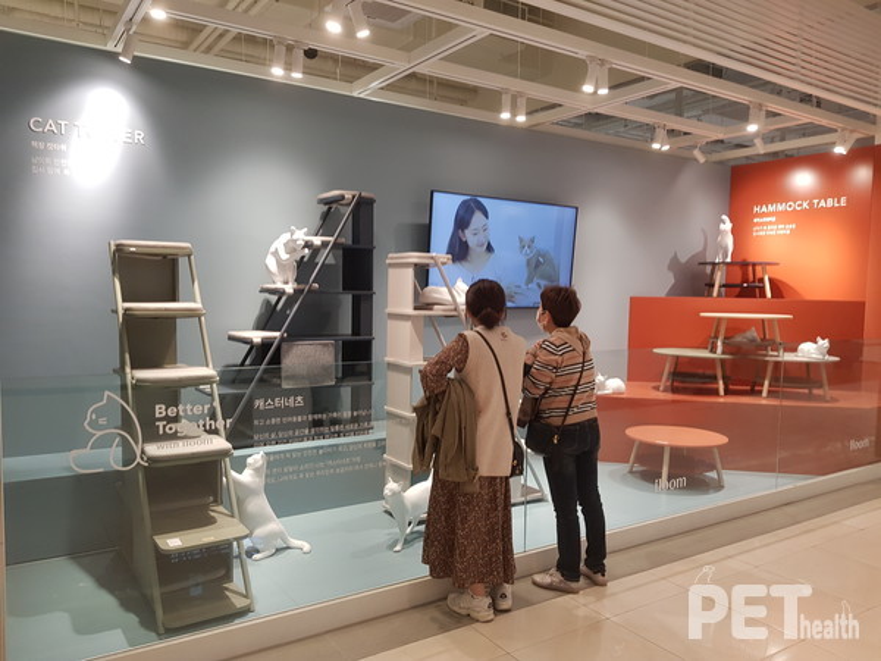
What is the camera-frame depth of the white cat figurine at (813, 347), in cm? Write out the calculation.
Edge pixels: (796, 348), (829, 348)
Real size parallel to the image plane ≈ 27.0 cm
Size in the image = 829 - 796 = 33 px
Focal length ≈ 660 px
Distance = focal length * real size / size in the image = 660 * 27.0 / 33 = 540.0 cm
